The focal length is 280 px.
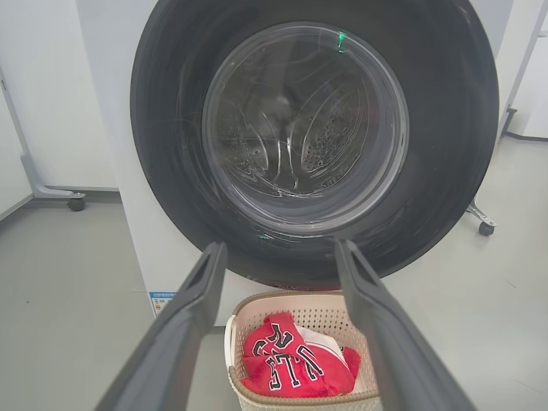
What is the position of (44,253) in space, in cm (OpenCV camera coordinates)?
(-67.4, 14.3, 82.5)

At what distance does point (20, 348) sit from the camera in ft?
1.835

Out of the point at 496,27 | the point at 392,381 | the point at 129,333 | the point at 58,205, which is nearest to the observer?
the point at 392,381

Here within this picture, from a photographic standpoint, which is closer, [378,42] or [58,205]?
[378,42]

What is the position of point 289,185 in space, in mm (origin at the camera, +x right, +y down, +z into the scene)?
(27, -33, 494)

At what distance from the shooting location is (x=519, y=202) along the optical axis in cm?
133.4

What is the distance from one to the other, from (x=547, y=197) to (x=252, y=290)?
5.620 feet

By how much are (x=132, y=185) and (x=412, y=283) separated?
2.417 feet

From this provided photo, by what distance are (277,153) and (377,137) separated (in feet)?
0.519

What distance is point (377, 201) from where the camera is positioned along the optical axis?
441mm

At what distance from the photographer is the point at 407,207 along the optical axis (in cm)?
40.6

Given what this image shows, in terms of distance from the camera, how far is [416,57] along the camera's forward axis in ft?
1.120

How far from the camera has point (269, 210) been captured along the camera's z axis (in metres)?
0.488

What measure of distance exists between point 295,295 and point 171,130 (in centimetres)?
37.2

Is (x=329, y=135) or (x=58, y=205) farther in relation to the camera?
(x=58, y=205)

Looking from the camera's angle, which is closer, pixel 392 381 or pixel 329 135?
pixel 392 381

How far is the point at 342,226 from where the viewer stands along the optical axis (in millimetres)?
457

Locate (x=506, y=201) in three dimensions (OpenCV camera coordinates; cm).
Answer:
(113.0, -1.9, 134.0)

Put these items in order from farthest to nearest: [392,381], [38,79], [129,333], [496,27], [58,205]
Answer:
[58,205] → [38,79] → [129,333] → [496,27] → [392,381]

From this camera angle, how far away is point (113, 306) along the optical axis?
66.7 cm

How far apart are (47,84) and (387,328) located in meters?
1.117

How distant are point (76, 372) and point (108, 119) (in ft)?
1.560

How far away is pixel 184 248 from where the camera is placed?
0.504 metres
